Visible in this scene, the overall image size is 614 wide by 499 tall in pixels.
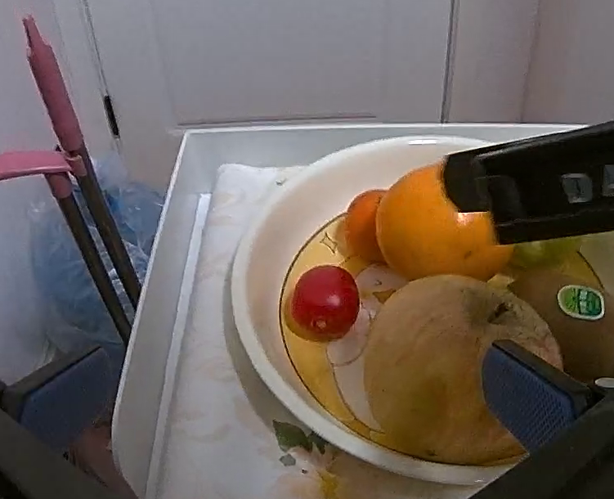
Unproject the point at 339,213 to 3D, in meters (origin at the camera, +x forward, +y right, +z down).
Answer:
(0.322, 0.017, -0.019)

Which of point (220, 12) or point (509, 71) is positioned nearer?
point (220, 12)

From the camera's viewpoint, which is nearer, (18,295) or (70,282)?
(70,282)

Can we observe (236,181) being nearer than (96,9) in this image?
Yes

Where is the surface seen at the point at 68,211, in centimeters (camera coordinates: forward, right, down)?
(50.3, -20.8, -3.1)

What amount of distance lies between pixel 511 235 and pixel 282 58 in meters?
1.179

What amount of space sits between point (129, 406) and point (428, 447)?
0.109m

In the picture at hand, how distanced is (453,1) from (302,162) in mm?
956

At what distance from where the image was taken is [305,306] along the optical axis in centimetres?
26.1

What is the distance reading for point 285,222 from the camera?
0.300 metres

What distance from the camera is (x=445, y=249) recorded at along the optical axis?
236mm

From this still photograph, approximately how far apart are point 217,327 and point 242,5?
1022 mm

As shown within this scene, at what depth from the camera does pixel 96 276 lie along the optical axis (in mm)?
571

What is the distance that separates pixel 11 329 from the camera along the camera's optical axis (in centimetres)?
98.3

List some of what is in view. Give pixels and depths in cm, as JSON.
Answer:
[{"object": "kiwi", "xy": [582, 318], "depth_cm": 22.8}, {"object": "white table", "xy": [173, 298], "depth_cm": 27.2}, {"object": "white bowl", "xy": [255, 232], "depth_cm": 28.0}, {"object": "tan pear-like fruit", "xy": [435, 363], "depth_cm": 19.0}, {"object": "red tomato", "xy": [324, 302], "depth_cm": 25.9}]

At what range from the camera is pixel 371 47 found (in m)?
1.215

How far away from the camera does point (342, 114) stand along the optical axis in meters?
1.340

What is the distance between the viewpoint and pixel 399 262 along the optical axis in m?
0.246
